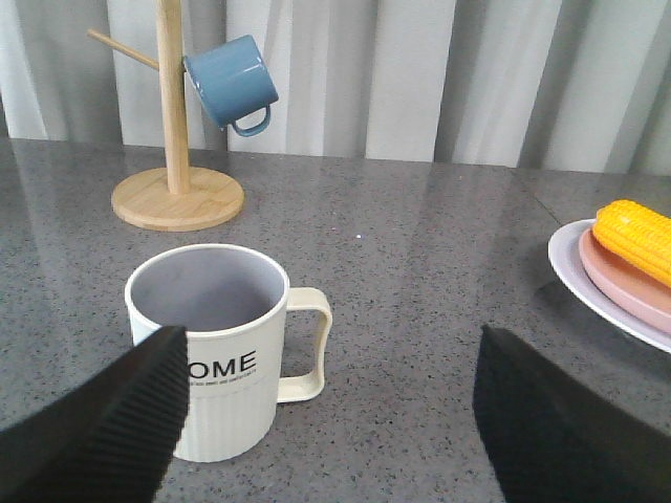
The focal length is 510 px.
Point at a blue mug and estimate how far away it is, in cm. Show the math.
Pixel: (229, 75)
Opposite edges: (202, 103), (268, 74)
Size in pixels = √((268 − 202)² + (103 − 74)²) = 72 px
True size ≈ 6.6 cm
Distance = focal length × true size ÷ size in pixels = 510 × 6.6 ÷ 72 = 46.8 cm
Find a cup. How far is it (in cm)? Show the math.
Pixel: (232, 298)
Opposite edges: (202, 245), (269, 426)
Size in pixels = √((269 − 202)² + (426 − 245)²) = 193 px
True size ≈ 11.4 cm
Distance = focal length × true size ÷ size in pixels = 510 × 11.4 ÷ 193 = 30.1 cm
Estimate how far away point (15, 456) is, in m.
0.066
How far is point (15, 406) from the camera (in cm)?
31.1
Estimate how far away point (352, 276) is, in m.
0.458
